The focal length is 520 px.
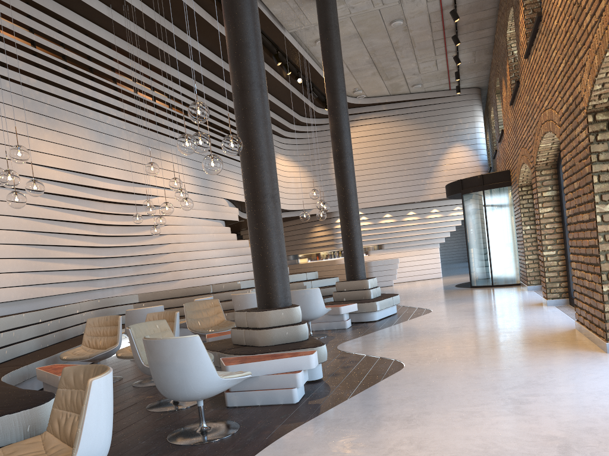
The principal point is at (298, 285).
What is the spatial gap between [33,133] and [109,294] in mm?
3385

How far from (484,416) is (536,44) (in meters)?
5.87

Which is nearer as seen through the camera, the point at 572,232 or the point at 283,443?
the point at 283,443

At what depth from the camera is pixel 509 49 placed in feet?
34.6

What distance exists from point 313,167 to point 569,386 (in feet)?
47.5

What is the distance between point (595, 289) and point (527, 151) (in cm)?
460

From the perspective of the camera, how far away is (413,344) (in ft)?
21.0

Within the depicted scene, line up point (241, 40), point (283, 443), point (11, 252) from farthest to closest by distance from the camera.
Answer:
1. point (11, 252)
2. point (241, 40)
3. point (283, 443)

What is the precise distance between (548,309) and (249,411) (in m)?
5.71

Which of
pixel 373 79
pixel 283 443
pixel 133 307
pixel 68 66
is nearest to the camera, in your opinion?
pixel 283 443

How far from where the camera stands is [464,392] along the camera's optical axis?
4107 millimetres

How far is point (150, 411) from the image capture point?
4635mm

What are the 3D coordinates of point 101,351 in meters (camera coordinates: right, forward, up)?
(-2.24, 5.99, -0.77)

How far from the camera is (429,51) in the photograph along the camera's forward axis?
13.5 metres

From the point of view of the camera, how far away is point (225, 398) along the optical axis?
4.49 m

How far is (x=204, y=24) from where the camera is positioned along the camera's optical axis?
979 cm

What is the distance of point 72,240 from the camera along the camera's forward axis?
26.4 feet

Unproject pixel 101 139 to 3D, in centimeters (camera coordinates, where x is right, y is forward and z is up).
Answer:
(-317, 844, 233)

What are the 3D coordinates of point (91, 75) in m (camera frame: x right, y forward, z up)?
(-3.31, 8.41, 3.36)

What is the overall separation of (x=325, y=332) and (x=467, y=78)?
449 inches

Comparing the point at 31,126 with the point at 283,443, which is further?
the point at 31,126

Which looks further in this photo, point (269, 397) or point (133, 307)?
point (133, 307)

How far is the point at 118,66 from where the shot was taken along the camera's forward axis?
30.1ft
